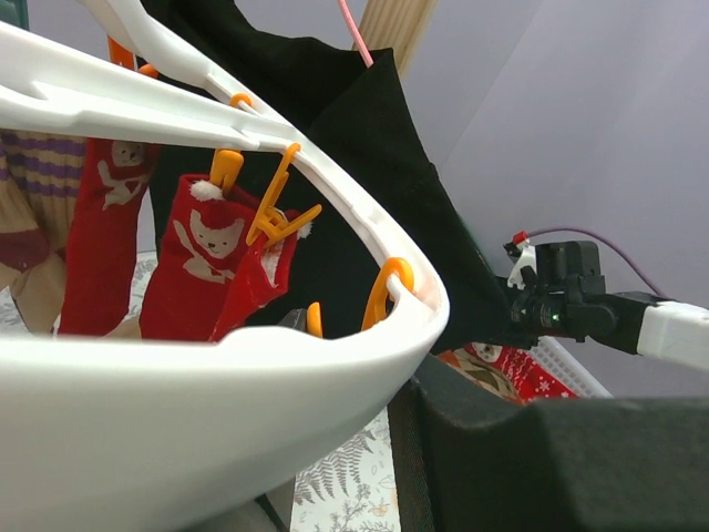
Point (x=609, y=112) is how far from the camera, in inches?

26.5

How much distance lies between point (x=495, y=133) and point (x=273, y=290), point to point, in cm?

72.5

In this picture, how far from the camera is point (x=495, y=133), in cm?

83.6

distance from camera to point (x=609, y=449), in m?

0.031

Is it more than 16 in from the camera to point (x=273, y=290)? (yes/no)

No

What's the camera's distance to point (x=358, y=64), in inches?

10.0

